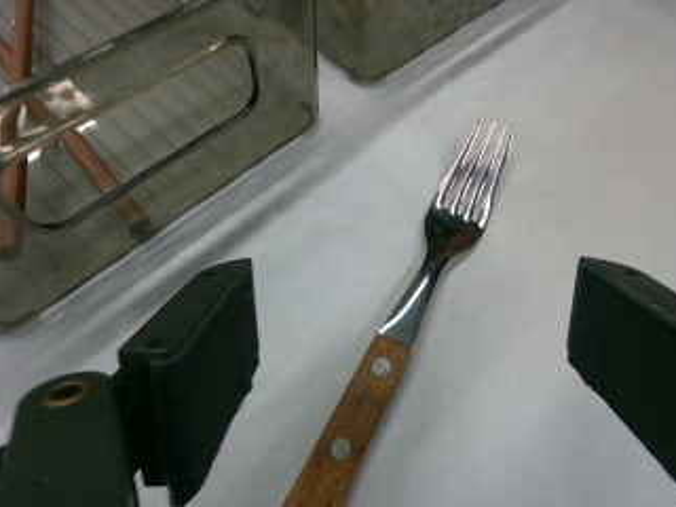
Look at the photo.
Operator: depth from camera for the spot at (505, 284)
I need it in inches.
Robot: 6.7 in.
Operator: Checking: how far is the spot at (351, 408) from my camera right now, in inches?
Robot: 5.6 in.
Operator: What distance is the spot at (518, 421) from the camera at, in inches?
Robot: 5.8 in.
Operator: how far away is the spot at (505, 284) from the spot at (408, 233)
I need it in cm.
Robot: 4.3 cm.
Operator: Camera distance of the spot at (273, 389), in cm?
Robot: 15.3 cm.
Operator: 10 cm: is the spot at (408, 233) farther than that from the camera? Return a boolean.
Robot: True
